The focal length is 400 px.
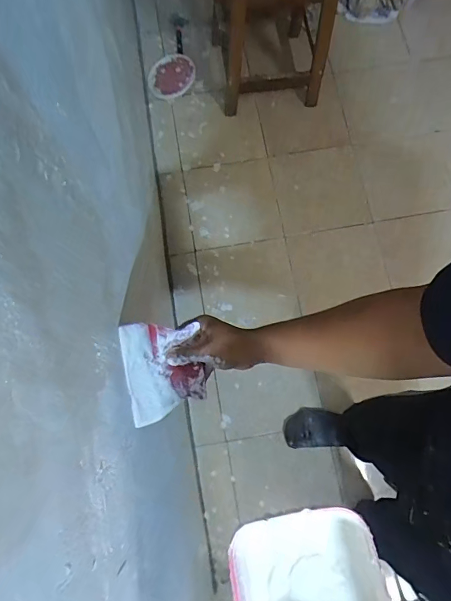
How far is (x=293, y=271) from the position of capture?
1250 millimetres

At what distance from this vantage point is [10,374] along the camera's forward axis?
225mm

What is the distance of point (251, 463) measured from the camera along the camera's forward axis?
1.137 m

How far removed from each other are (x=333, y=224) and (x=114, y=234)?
2.874ft

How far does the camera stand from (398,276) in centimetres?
126.5

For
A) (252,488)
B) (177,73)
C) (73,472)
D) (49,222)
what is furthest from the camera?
(177,73)

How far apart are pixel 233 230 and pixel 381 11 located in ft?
2.997

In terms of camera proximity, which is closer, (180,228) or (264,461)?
(264,461)

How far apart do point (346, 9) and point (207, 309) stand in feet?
3.779

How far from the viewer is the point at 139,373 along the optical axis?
50.1cm

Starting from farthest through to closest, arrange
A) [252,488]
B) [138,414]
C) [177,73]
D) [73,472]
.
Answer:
1. [177,73]
2. [252,488]
3. [138,414]
4. [73,472]

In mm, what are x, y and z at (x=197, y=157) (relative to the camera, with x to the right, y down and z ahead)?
(-96, -490, 1380)

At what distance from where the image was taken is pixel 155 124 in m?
1.382

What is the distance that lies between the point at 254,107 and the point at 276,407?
3.208 feet

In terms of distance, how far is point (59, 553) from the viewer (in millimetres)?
248

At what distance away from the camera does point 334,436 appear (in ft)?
3.627

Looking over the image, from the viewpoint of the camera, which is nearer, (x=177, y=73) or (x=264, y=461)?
(x=264, y=461)

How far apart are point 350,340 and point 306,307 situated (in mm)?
788

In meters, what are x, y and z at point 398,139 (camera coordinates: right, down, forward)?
(0.598, -0.558, 1.391)

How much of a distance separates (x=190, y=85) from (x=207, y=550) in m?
1.455

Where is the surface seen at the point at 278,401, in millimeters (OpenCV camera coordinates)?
(154, 295, 1176)

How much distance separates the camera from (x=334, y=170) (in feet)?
4.067

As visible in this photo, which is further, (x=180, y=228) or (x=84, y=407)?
(x=180, y=228)
